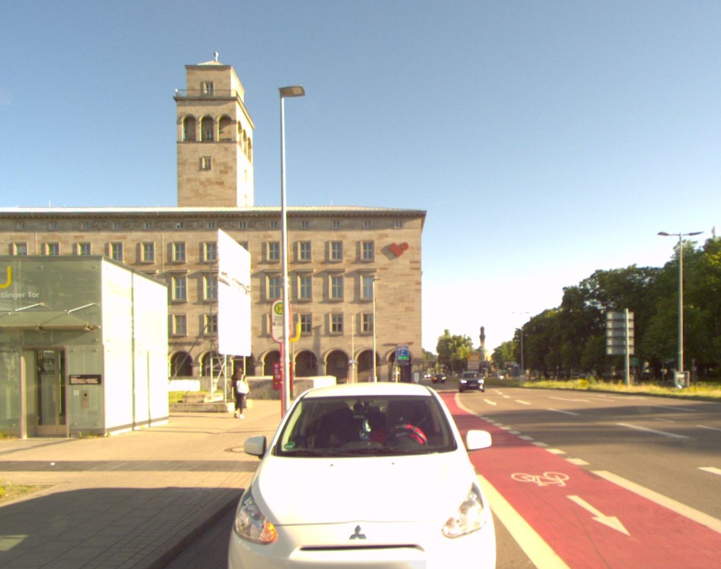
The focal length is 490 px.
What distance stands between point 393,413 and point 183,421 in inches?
547

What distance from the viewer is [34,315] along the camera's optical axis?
11971 millimetres

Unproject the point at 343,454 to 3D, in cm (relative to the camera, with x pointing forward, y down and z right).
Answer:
(445, 160, -16)

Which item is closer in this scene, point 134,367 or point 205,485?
point 205,485

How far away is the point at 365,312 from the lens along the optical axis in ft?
185

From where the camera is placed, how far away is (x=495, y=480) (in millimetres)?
6924

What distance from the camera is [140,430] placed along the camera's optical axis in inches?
513

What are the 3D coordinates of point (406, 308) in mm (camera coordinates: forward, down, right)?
(56323, 2876, 5414)

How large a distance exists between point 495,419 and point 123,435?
431 inches

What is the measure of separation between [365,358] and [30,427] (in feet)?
158

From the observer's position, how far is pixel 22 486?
277 inches

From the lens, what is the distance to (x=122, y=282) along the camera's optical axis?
1295cm

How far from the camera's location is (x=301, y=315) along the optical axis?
2238 inches

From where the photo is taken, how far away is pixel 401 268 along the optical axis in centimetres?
5716

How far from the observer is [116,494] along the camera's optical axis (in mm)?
6457

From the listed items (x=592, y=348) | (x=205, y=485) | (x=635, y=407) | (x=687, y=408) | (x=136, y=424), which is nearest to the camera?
(x=205, y=485)

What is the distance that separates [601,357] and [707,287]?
19667mm

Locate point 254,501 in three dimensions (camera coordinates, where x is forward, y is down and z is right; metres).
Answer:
(2.95, 1.36, -0.67)

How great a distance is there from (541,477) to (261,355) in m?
51.7

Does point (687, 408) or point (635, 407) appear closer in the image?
point (687, 408)

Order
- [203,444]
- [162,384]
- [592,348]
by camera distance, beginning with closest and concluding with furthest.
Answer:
[203,444] < [162,384] < [592,348]

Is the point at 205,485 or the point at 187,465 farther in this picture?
the point at 187,465

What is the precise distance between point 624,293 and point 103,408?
77423 millimetres
